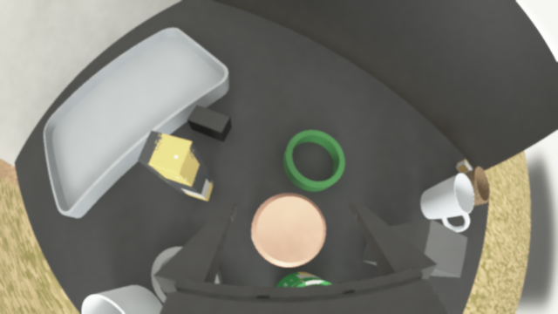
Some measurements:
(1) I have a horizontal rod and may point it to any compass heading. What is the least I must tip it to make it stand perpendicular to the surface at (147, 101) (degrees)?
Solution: 90
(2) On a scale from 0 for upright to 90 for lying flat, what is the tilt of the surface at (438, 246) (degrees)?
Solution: 90
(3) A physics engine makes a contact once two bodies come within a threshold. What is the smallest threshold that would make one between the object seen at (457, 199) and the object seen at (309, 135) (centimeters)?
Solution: 19.0
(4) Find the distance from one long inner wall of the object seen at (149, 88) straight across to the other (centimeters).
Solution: 25.3
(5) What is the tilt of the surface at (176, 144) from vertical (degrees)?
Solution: 90
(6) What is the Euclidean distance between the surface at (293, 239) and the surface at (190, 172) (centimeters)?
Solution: 11.4
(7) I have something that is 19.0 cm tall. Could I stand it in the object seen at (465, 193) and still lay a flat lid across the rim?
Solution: No.
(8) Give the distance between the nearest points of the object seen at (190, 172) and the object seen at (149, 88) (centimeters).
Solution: 7.6
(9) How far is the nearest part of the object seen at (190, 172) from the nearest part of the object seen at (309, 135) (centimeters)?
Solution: 10.9
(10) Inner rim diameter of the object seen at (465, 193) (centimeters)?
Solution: 7.0
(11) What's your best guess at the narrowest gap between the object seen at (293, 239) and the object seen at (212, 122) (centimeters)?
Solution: 12.6
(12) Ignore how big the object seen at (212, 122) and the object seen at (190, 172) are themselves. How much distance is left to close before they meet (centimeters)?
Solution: 6.4
